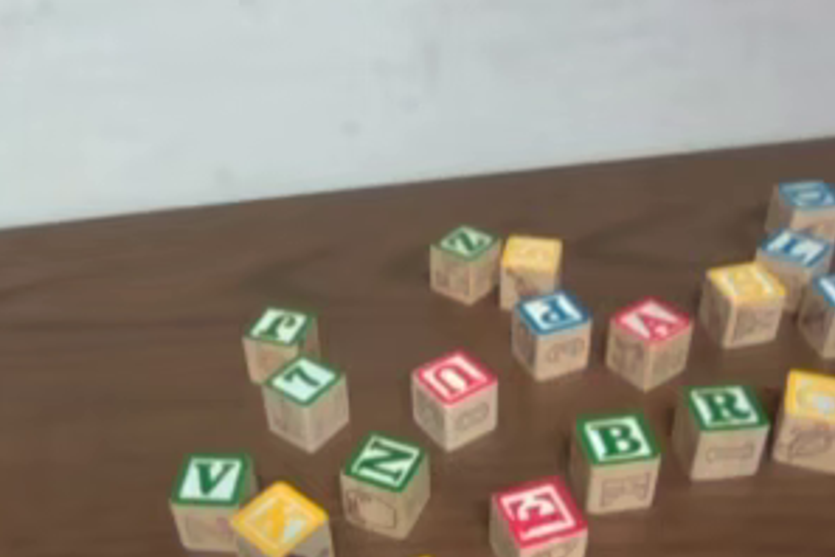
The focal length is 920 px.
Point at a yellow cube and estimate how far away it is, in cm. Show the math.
Position in the image: (819, 420)
Opposite edges: (809, 469), (828, 378)
Apparent size = √((828 - 809)² + (469 - 378)²) = 93 px
Actual size ≈ 4.1 cm
Depth = focal length · actual size / apparent size = 920 · 4.1 / 93 = 40.6 cm
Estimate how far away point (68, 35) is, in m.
0.56
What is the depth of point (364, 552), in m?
0.39
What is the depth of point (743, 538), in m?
0.38
